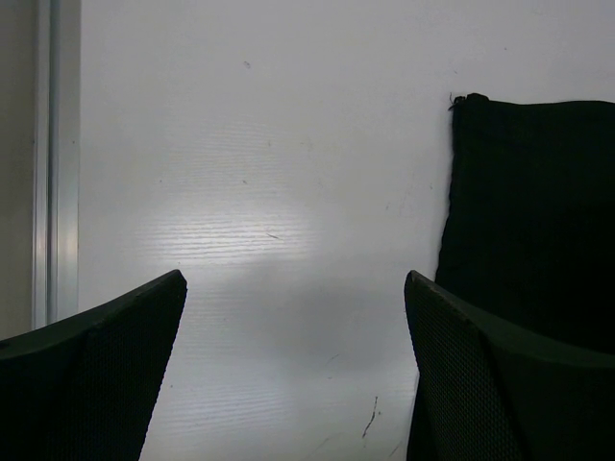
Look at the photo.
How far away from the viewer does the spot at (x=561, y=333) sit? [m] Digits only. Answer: 0.38
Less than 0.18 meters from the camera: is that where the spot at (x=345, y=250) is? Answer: nope
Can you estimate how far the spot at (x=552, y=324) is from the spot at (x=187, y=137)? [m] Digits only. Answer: 0.40
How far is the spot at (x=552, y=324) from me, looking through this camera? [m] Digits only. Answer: 0.38
